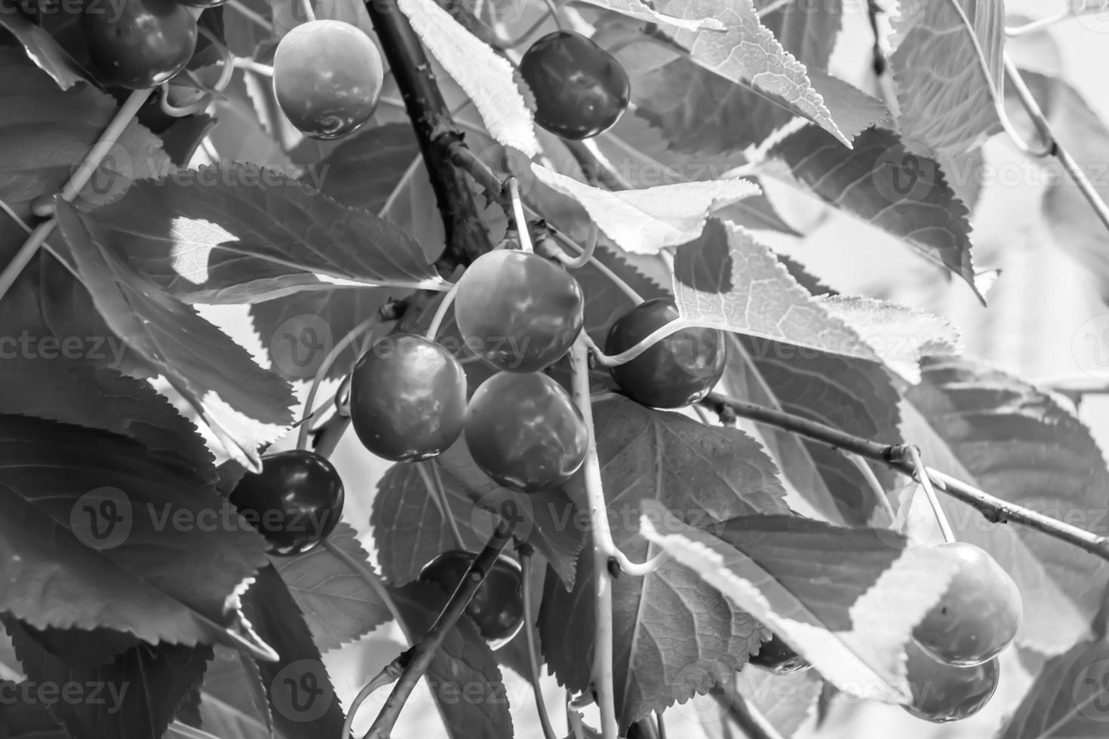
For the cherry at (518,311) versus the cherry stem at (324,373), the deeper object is the cherry stem.
